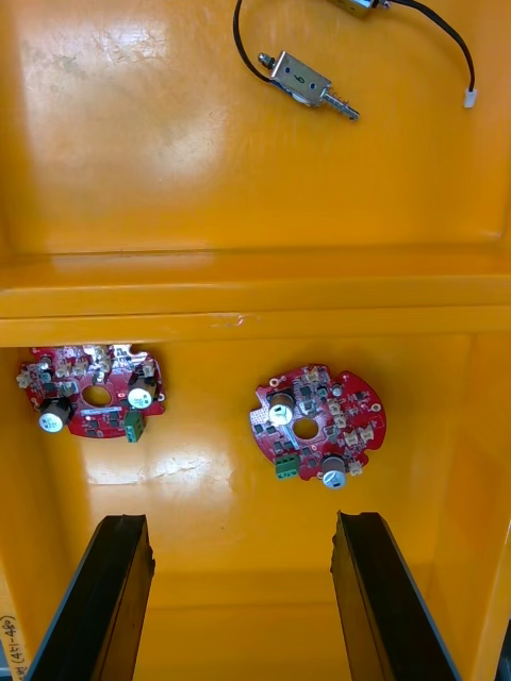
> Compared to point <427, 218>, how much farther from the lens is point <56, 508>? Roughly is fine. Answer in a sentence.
From the camera, point <56, 508> is more distant than point <427, 218> by 0.07 meters.
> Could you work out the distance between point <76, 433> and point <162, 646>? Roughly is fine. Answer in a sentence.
Point <76, 433> and point <162, 646> are 0.19 meters apart.
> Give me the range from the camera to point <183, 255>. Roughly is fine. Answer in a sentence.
Along the camera's viewing axis, point <183, 255> is 0.25 meters out.
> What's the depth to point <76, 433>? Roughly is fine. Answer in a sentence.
From the viewpoint of this photo, point <76, 433> is 0.29 meters away.
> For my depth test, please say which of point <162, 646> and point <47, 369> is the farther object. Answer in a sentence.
Looking at point <162, 646> and point <47, 369>, the one further back is point <162, 646>.
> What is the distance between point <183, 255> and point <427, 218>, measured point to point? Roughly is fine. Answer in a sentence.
The vector from point <183, 255> to point <427, 218> has a length of 0.15 meters.
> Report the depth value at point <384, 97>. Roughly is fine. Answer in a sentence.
In this image, the depth of point <384, 97> is roughly 0.23 meters.
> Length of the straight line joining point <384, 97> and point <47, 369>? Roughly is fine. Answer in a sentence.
distance from point <384, 97> to point <47, 369> is roughly 0.26 meters
